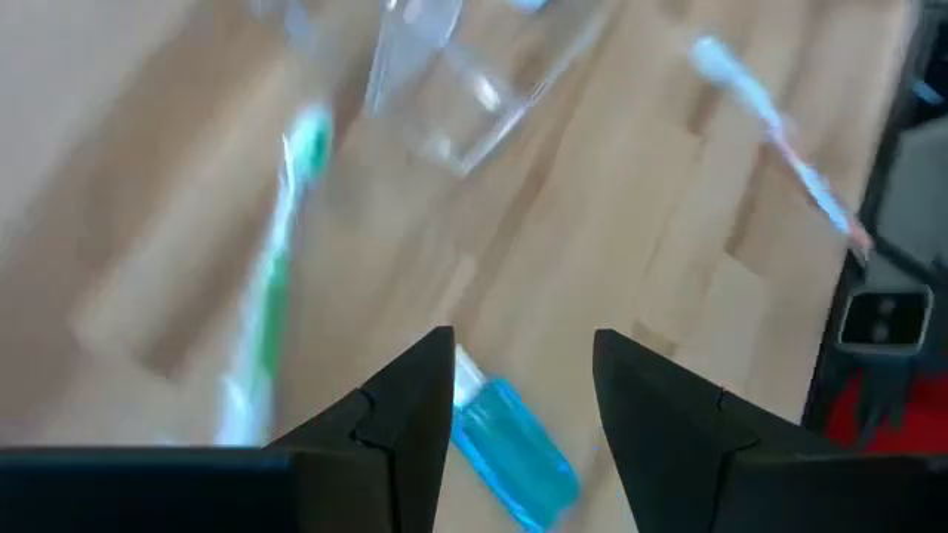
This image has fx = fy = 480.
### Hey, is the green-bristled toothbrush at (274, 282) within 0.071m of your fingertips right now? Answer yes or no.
No

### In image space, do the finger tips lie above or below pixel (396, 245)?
Below

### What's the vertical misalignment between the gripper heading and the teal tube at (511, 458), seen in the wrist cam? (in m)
Down by 0.109m

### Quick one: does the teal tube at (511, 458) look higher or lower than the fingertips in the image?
Lower

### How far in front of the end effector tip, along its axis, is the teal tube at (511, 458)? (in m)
0.091m

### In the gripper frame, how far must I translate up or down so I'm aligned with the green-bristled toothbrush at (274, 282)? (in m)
Down by 0.022m

